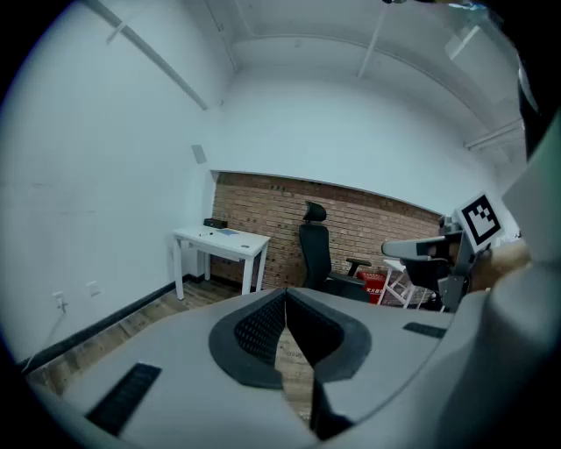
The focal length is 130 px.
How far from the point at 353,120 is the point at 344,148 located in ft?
1.310

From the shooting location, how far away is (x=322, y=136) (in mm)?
1206

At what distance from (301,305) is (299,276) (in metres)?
1.512

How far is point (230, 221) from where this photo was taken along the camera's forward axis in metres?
1.533

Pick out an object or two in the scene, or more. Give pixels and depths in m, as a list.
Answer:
- desk (223, 239): 1.051 m

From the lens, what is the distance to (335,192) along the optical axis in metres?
1.372

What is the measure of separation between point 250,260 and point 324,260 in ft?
2.309

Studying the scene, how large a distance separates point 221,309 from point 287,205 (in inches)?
55.14

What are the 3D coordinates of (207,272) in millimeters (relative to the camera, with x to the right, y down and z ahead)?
(-999, 657, 1569)

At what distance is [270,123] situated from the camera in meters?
1.256

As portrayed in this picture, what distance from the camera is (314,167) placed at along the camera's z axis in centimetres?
124.4

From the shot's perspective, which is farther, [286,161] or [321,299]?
[286,161]

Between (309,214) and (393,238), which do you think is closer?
(309,214)

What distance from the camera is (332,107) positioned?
3.802 ft

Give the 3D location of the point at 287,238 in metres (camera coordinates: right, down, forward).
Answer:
(0.051, 0.168, 1.460)

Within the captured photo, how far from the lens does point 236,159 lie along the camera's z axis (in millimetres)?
1332

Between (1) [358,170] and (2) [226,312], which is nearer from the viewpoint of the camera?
(2) [226,312]

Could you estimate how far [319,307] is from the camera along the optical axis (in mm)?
70
